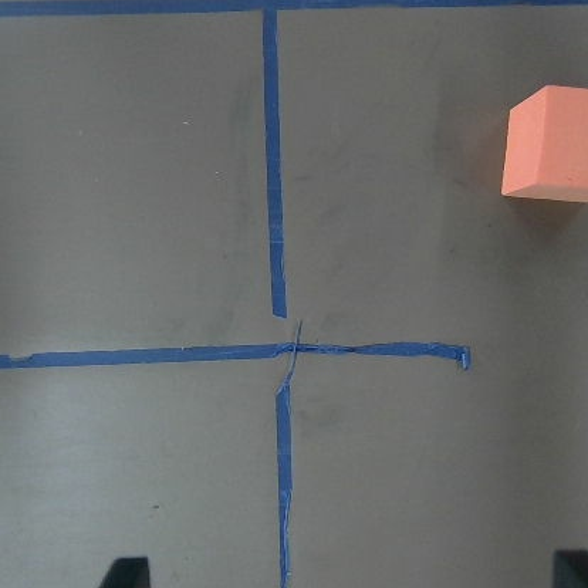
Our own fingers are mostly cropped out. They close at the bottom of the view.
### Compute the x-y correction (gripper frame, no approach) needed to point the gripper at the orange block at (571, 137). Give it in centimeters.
15.0 centimeters right, 15.0 centimeters up

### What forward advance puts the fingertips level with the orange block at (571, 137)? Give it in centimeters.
~25.5 centimeters

